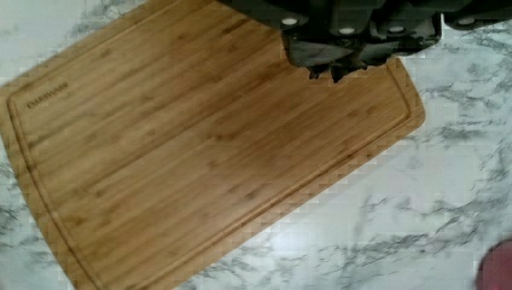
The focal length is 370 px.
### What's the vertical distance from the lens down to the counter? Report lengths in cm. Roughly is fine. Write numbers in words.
forty-one centimetres

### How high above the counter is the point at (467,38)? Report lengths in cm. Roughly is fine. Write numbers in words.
zero centimetres

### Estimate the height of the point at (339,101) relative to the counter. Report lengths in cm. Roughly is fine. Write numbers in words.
two centimetres

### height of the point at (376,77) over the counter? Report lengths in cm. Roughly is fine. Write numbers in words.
two centimetres

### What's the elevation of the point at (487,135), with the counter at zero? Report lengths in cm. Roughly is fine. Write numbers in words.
zero centimetres

